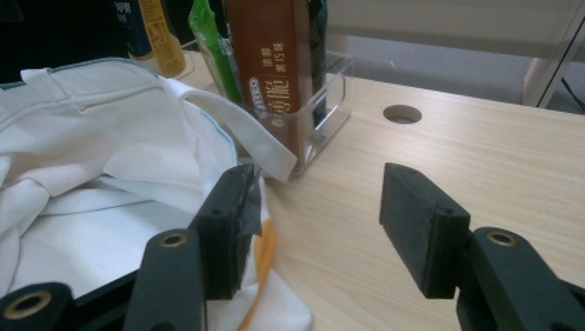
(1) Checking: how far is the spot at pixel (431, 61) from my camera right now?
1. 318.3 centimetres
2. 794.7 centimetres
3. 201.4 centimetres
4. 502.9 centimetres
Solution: 3. 201.4 centimetres
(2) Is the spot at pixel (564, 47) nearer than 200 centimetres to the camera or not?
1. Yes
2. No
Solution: 1. Yes
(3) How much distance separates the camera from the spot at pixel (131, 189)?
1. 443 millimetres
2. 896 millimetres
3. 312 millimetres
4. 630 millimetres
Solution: 3. 312 millimetres
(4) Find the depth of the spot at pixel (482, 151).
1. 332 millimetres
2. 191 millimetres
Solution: 1. 332 millimetres
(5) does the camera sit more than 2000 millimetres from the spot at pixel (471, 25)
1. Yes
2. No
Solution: 2. No
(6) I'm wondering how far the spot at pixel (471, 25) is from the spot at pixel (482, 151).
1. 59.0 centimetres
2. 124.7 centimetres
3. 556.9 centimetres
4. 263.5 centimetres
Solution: 2. 124.7 centimetres
